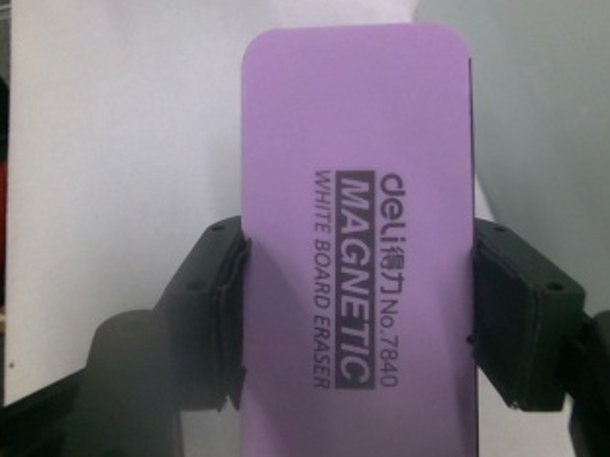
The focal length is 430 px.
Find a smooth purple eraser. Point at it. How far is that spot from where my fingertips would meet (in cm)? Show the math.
Where the fingertips would meet: pixel (348, 246), depth ≈ 11.2 cm
Smooth purple eraser: pixel (357, 195), depth ≈ 8.7 cm
Forward = object depth - fingertip depth = 8.7 - 11.2 = -2.5 cm
Right of the fingertips ≈ 0.0 cm
Down from the fingertips ≈ -1.2 cm
Straight-line distance = sqrt(forward^2 + right^2 + down^2) = sqrt((-2.5)^2 + 0.0^2 + (-1.2)^2) = 2.8 cm
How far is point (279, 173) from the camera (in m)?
0.089
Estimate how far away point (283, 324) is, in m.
0.088
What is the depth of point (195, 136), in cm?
17.7
